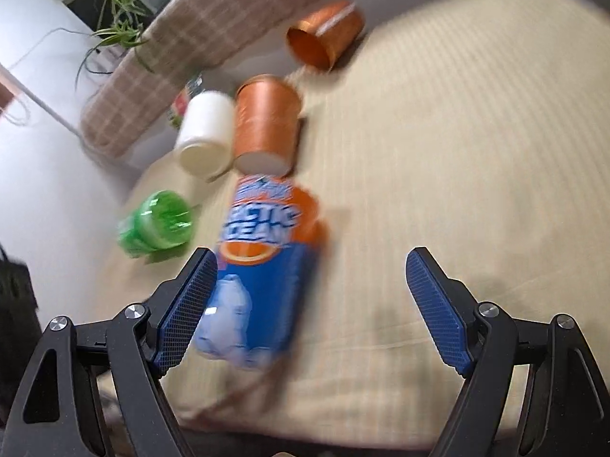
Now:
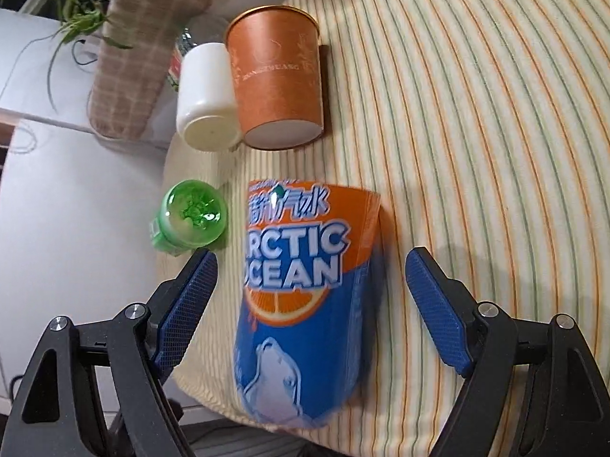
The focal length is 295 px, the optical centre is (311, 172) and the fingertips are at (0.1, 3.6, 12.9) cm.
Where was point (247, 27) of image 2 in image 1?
[256, 88]
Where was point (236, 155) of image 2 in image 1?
[212, 184]
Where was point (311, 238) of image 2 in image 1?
[277, 211]
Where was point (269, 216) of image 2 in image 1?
[252, 195]
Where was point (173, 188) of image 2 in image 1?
[157, 193]
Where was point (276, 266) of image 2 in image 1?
[250, 225]
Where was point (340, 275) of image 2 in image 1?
[289, 241]
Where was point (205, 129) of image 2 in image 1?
[196, 156]
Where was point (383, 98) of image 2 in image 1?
[334, 156]
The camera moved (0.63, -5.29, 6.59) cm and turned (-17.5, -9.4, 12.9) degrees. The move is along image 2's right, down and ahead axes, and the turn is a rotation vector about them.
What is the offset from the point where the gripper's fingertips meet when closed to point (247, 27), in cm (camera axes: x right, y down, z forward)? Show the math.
Same point in image 1: (256, 88)
Lens distortion: too large to triangulate
Estimated depth ≈ 17.4 cm
Right of the camera ≈ -4.3 cm
Down from the camera ≈ -9.6 cm
From the fingertips = (right, down, depth) - fingertips = (-4.3, -9.6, 17.4) - (0.1, 3.6, 12.9) = (-4.4, -13.2, 4.5) cm
Is that point where the fingertips would close? no
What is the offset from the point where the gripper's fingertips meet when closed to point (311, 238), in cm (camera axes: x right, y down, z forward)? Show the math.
Same point in image 1: (277, 211)
Lens distortion: small
Without the rotation = (277, 211) rotated by (17.5, 9.4, -12.9) degrees = (325, 122)
Shift in y = 122 - 238 = -116 px
Pixels from centre = 122 - 172 = -50 px
Depth = (focal length * move down - pixels from centre * move ahead) / shift = (295 * (-5.29) - (-50) * 6.59) / (-116) = (-1560.55 - (-329.5)) / (-116) = -1231.05 / (-116) = 10.6 cm
Right of the camera = (x - centre x) * depth / focal length = (311 - 311) * 10.6 / 295 = 0.0 cm
Down from the camera = (y - centre y) * depth / focal length = (238 - 172) * 10.6 / 295 = 2.4 cm
From the fingertips = (right, down, depth) - fingertips = (0.0, 2.4, 10.6) - (0.1, 3.6, 12.9) = (-0.1, -1.2, -2.3) cm
Is that point where the fingertips would close? maybe
